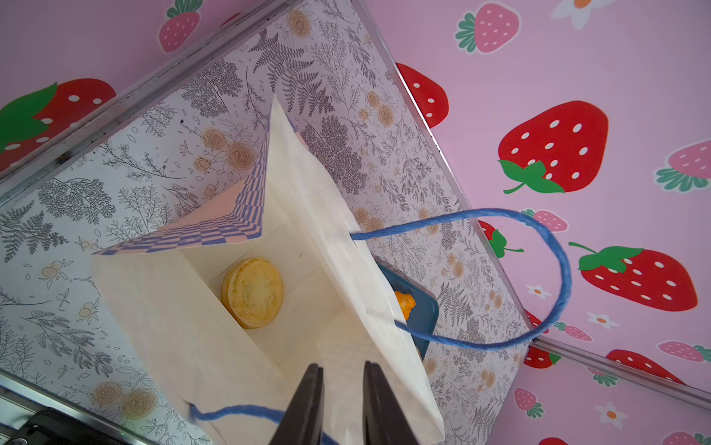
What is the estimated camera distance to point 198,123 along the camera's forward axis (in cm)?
35.9

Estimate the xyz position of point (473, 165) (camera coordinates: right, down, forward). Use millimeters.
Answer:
(292, -140, 575)

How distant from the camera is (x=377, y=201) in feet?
1.659

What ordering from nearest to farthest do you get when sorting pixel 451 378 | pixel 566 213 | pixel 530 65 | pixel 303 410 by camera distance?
pixel 303 410, pixel 530 65, pixel 566 213, pixel 451 378

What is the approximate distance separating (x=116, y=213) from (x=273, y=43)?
1.072 feet

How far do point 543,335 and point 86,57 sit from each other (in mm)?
1192

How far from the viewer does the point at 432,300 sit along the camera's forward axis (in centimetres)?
58.0

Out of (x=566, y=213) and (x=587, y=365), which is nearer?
(x=566, y=213)

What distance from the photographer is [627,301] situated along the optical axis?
1.801 feet

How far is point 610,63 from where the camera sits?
332 millimetres

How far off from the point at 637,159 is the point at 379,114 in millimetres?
413

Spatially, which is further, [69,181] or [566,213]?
[566,213]

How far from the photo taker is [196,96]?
0.356 metres

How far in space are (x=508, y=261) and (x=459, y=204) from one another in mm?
248

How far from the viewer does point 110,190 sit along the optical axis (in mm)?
316

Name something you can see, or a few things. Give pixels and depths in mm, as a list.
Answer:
- bun (252,292): 342 mm

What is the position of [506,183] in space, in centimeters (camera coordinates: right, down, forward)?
(35.3, -9.9, 55.1)

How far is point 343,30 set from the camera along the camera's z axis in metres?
0.459
